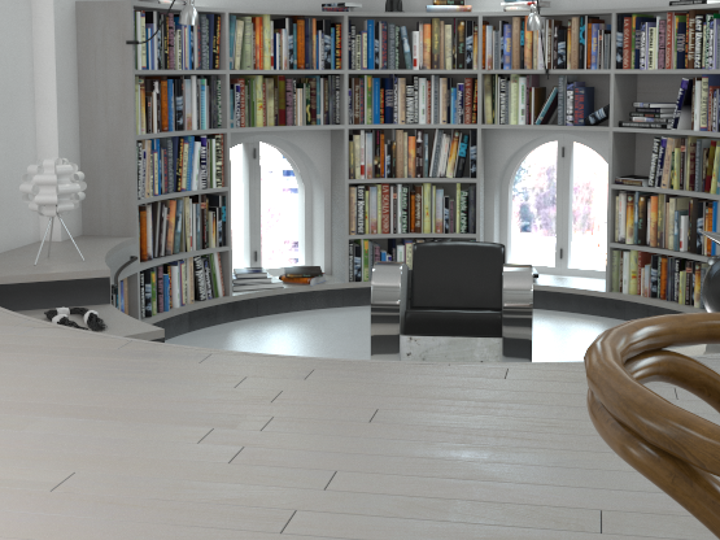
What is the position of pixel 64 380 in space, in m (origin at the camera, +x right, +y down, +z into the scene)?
(-0.92, 0.34, 3.62)

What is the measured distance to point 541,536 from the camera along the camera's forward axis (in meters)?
2.42

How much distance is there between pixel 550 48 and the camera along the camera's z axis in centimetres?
774

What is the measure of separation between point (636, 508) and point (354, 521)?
24.6 inches

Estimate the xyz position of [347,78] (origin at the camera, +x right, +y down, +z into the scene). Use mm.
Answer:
(-90, -1318, 7863)

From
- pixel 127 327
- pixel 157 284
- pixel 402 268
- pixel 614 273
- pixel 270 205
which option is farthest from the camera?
pixel 270 205

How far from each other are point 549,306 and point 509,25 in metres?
1.97

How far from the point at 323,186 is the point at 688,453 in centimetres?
756

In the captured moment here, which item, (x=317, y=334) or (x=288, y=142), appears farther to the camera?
(x=288, y=142)

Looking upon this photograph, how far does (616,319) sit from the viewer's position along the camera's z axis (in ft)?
25.3

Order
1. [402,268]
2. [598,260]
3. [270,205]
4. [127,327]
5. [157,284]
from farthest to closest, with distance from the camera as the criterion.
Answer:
[598,260], [270,205], [157,284], [402,268], [127,327]

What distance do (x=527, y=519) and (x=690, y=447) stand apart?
1.78m

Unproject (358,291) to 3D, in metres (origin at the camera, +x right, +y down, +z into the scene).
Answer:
(-0.01, 0.15, 8.14)

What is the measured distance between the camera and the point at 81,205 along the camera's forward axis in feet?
22.2

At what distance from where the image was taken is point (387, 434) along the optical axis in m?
3.09

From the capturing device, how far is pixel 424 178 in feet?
26.5

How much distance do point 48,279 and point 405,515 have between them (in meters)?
3.43

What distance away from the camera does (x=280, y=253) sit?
2781cm

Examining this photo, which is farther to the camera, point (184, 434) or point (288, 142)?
point (288, 142)

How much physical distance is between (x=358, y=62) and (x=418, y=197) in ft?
3.40

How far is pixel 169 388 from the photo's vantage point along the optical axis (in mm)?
3526

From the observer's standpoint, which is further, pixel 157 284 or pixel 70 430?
pixel 157 284

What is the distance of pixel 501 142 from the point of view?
829 centimetres
